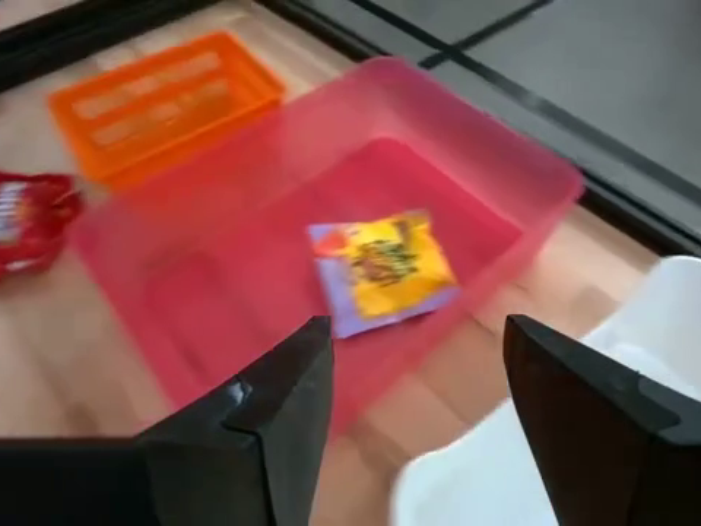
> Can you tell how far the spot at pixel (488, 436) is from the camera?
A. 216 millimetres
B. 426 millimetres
A
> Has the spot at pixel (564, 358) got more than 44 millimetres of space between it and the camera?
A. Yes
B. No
A
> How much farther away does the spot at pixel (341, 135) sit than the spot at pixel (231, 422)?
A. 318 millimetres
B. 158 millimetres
A
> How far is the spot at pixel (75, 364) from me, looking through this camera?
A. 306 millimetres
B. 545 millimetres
A
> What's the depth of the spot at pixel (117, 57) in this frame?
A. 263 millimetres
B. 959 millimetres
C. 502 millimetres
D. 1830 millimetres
C
